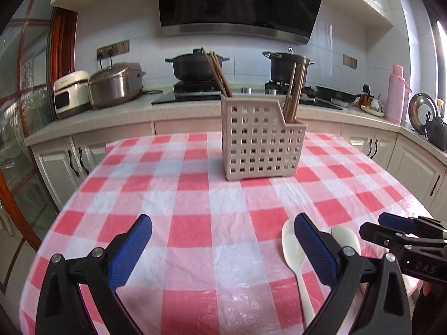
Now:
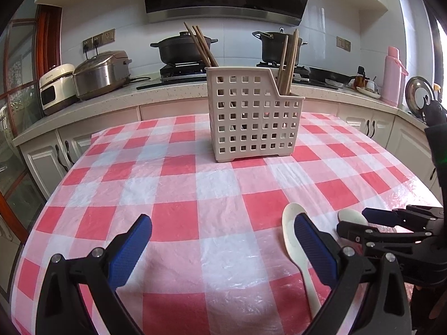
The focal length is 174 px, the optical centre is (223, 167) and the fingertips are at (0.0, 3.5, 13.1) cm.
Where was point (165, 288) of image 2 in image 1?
[180, 287]
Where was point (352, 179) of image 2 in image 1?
[347, 198]
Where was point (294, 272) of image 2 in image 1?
[290, 276]
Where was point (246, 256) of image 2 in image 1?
[251, 262]
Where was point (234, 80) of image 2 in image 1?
[246, 110]
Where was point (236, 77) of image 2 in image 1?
[248, 108]
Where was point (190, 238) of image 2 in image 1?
[204, 245]
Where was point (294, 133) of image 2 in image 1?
[297, 156]
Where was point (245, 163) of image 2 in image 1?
[252, 183]
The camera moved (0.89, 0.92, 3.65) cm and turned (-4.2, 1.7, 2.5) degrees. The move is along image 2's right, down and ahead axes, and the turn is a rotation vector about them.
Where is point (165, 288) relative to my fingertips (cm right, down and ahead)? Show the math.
Same point in image 1: (180, 287)
Lens distortion: too large to triangulate
Depth by eye: about 11.9 cm
Right of the camera: about -5.0 cm
Down from the camera: about 10.6 cm
From the fingertips = (right, down, depth) - fingertips = (-5.0, 10.6, 11.9) - (0.0, 3.5, 13.1) = (-5.0, 7.1, -1.2) cm
Would closing now pinch that exact spot? no
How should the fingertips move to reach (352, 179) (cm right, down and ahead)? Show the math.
Same point in image 1: (347, 198)
Lens distortion: too large to triangulate
Depth by eye: about 23.4 cm
Right of the camera: about 21.8 cm
Down from the camera: about 2.0 cm
From the fingertips = (right, down, depth) - fingertips = (21.8, 2.0, 23.4) - (0.0, 3.5, 13.1) = (21.8, -1.5, 10.3) cm
Would closing now pinch that exact spot? no
